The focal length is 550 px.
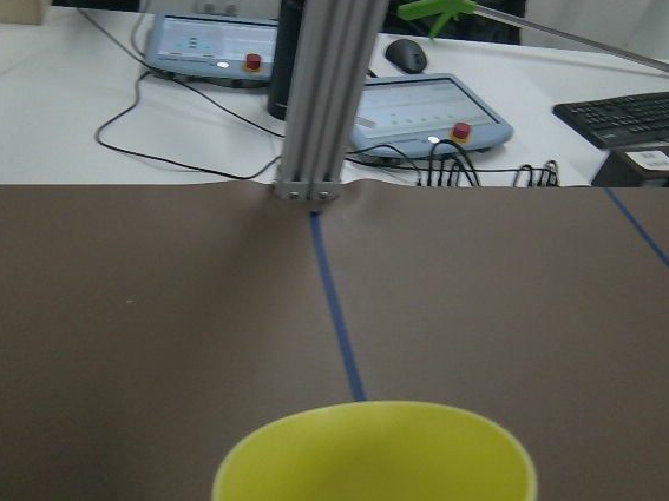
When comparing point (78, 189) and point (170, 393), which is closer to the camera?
point (170, 393)

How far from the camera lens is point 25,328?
409 millimetres

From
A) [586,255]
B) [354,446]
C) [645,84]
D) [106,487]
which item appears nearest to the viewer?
[354,446]

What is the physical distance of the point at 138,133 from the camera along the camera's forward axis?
0.772 m

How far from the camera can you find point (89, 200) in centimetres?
52.1

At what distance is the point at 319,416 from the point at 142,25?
1019 mm

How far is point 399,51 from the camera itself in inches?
41.70

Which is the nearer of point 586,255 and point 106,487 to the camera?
point 106,487

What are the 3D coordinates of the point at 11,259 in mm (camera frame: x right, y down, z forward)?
(-268, 8, 453)

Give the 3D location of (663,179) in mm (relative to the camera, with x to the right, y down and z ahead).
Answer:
(497, -107, 827)

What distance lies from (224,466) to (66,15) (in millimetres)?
1062

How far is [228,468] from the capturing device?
138 millimetres

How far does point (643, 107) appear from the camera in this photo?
1089 mm

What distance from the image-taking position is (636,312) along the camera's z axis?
54.4 centimetres

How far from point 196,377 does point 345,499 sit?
0.882 ft

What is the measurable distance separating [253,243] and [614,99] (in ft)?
2.970

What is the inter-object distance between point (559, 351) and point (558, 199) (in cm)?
24.5

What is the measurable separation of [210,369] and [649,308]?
436 millimetres

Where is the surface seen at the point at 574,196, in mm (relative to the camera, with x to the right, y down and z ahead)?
(295, -67, 677)

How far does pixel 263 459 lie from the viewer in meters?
0.146

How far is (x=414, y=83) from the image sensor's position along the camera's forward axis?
98.3 cm

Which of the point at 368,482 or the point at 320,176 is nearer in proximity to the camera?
the point at 368,482

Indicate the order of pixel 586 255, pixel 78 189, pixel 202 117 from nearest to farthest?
pixel 78 189, pixel 586 255, pixel 202 117
